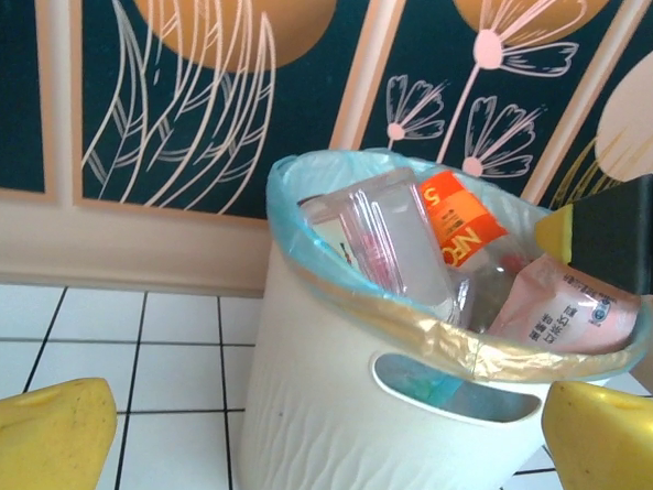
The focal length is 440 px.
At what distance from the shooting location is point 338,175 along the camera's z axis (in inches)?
16.00

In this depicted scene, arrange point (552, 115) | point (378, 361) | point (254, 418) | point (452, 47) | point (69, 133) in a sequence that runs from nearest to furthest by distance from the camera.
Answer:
point (378, 361) < point (254, 418) < point (69, 133) < point (452, 47) < point (552, 115)

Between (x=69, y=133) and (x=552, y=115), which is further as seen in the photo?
(x=552, y=115)

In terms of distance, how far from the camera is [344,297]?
221 mm

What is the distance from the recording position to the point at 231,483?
413mm

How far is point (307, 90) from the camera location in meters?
0.55

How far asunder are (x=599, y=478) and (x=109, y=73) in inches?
22.00

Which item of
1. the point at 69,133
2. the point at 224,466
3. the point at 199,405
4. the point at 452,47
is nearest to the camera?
the point at 224,466

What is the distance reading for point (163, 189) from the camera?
57.8 centimetres

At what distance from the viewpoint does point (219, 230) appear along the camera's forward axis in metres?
0.63

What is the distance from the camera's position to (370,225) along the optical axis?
0.849ft

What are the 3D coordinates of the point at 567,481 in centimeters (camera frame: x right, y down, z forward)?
(4.9, 4.8, 8.7)

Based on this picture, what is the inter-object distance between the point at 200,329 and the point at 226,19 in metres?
0.38

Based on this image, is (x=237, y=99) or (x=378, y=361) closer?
(x=378, y=361)

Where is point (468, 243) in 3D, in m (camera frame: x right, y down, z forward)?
(0.112, -0.001, 0.344)

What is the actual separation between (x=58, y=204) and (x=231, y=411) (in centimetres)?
34.5

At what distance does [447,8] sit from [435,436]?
50.3cm

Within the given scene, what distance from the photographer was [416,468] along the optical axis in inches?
10.90

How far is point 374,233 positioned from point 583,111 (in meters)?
0.59

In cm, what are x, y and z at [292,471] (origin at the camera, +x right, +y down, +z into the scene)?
(-2.5, 16.6, 31.8)

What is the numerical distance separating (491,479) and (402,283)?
0.494 feet

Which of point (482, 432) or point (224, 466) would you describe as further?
point (224, 466)

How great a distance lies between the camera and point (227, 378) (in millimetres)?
517
